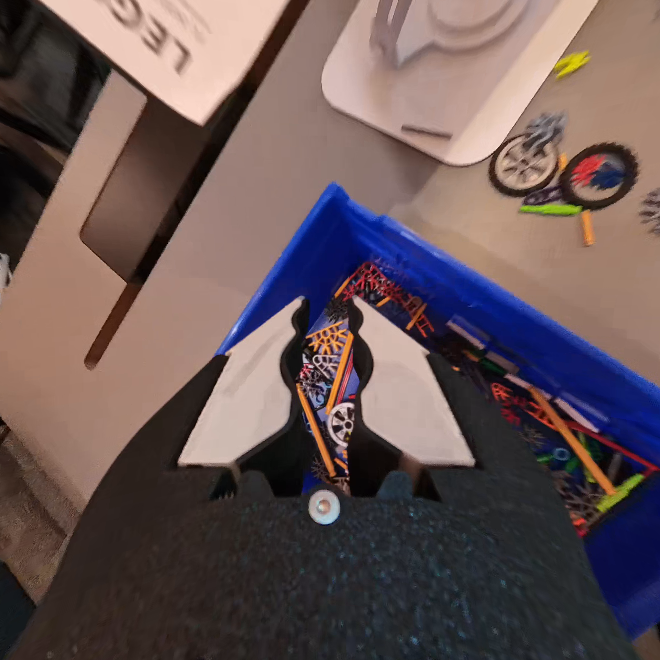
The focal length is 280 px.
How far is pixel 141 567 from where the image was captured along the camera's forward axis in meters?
0.04

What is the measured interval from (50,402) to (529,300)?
53.6cm

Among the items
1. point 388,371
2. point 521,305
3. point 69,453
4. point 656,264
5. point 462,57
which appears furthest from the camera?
point 69,453

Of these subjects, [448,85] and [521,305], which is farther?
[448,85]

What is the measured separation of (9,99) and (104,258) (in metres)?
1.94

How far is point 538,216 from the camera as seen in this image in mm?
213

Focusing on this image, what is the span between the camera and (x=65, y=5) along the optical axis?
67 millimetres

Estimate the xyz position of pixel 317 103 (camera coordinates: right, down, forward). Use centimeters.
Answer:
(-1.1, -20.7, 25.4)

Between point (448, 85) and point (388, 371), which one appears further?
point (448, 85)

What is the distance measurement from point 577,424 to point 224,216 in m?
0.35

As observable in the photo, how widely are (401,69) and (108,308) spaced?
1.252 ft

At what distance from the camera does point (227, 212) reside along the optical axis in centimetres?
28.0

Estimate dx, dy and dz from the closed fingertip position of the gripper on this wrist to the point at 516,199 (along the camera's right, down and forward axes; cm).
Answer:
(14.6, -8.6, 6.4)

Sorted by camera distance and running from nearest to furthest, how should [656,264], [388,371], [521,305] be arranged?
[388,371] → [521,305] → [656,264]

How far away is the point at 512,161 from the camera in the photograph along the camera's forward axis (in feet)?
0.70

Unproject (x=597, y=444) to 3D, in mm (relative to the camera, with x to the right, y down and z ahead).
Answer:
(194, 83, 201)

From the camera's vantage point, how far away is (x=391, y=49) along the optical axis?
0.698 feet

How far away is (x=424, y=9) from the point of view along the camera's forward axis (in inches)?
8.77

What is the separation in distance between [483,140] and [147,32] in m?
0.23

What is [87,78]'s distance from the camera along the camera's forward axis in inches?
46.44

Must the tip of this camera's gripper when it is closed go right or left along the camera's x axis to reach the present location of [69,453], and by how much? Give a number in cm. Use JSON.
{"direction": "left", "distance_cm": 32.2}

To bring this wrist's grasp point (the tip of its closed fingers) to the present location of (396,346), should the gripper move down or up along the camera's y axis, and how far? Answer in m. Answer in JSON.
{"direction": "down", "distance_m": 0.021}

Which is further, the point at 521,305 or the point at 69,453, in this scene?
the point at 69,453

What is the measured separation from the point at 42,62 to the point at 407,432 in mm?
2193

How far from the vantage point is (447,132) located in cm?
22.4

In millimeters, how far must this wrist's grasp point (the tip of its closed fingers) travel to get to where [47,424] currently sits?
431

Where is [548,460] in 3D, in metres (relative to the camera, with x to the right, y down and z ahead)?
(0.164, 0.098, 0.208)
